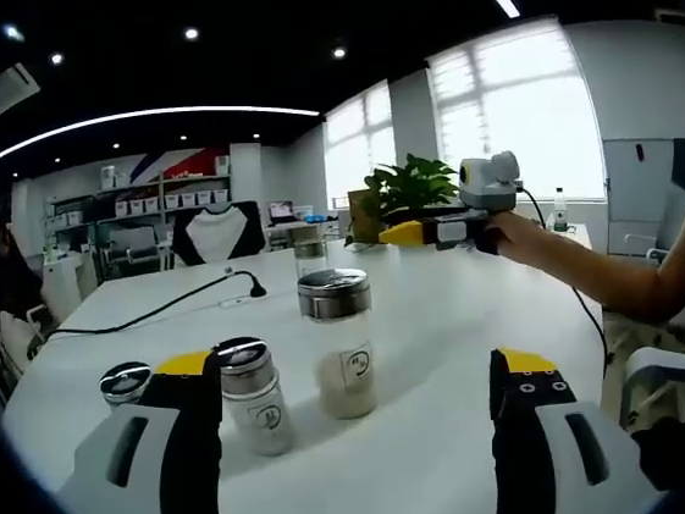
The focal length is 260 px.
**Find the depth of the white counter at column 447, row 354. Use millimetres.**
264 mm

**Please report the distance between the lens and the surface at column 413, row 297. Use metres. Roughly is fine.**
0.46 m

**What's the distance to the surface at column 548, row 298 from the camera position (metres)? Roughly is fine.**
0.34 m

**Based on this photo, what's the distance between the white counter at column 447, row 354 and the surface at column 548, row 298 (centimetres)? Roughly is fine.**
25 cm

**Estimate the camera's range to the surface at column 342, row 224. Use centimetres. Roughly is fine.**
220 cm

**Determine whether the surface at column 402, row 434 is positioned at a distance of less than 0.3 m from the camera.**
yes

